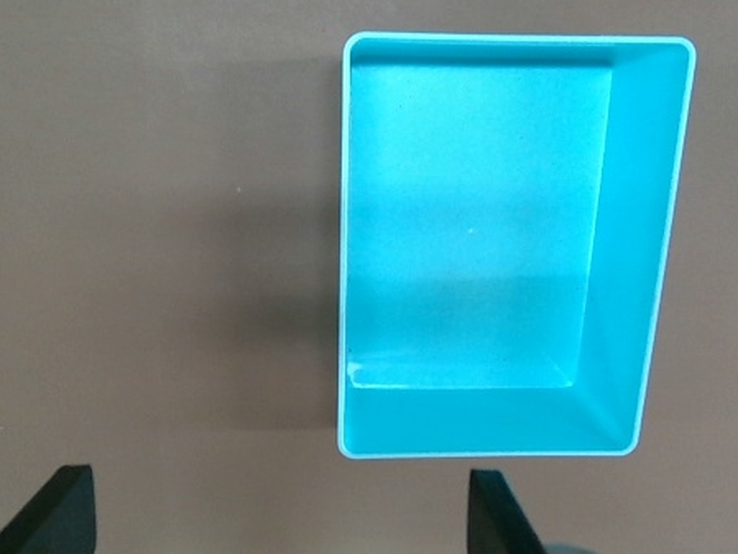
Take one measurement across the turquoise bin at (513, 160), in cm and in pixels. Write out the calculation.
Real size ≈ 25.7 cm
Opposite edges: (340, 244), (666, 249)
Size in the image = √((666 - 340)² + (249 - 244)²) = 326 px
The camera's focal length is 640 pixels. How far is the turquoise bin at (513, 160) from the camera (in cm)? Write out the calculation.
Distance from the camera = focal length · real size / size in the image = 640 · 25.7 / 326 = 50.5 cm
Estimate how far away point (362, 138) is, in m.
0.538
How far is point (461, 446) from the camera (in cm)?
50.9
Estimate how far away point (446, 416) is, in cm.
55.1
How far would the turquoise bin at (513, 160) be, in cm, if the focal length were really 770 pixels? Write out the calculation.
Distance from the camera = focal length · real size / size in the image = 770 · 25.7 / 326 = 60.7 cm
